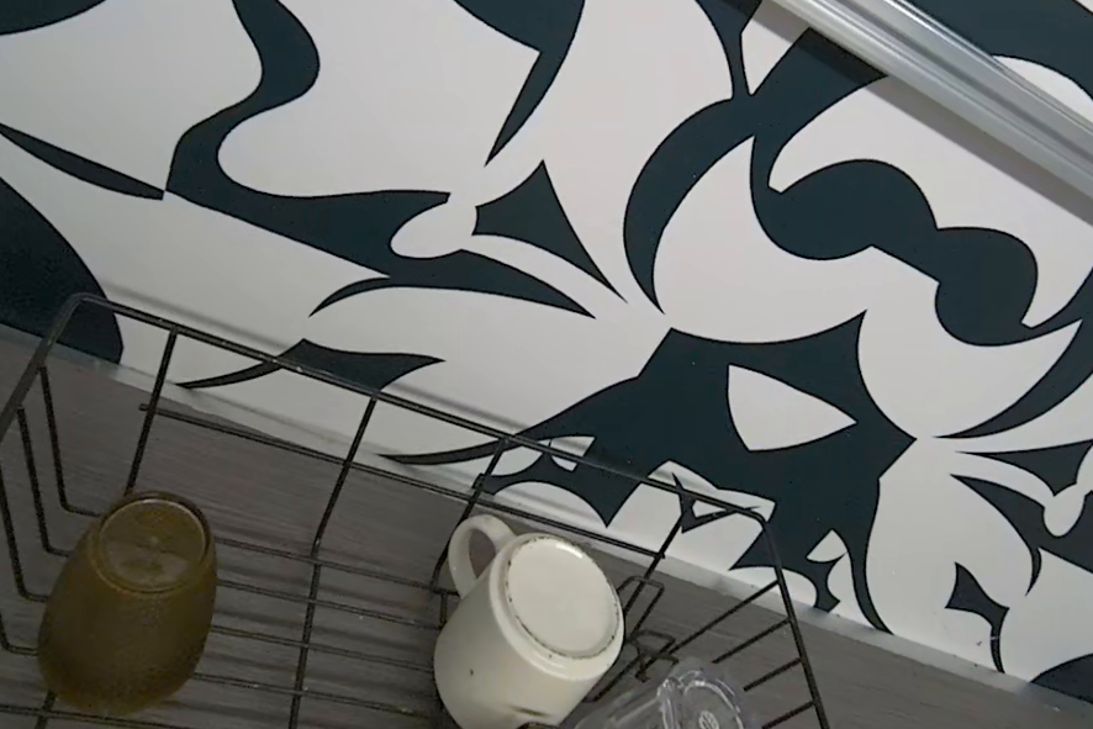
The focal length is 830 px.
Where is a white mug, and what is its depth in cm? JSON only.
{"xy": [526, 646], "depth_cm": 42.0}
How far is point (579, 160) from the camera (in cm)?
51.0
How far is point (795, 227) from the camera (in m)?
0.546
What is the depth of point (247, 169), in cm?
49.8
